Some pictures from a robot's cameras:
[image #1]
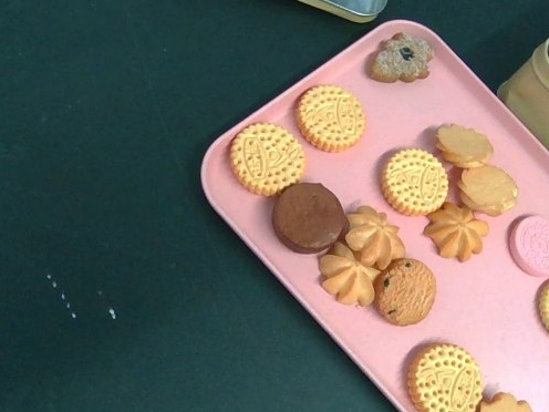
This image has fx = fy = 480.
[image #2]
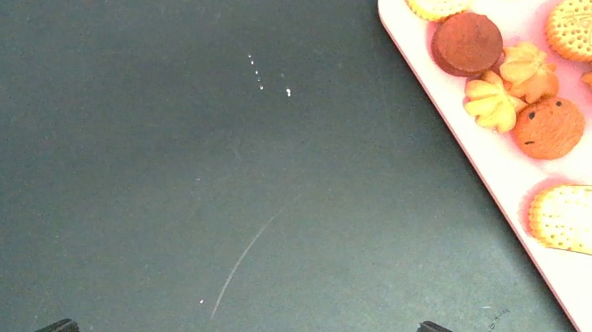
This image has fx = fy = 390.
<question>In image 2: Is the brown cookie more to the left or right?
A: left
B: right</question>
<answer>B</answer>
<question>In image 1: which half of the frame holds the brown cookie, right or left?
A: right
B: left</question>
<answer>A</answer>
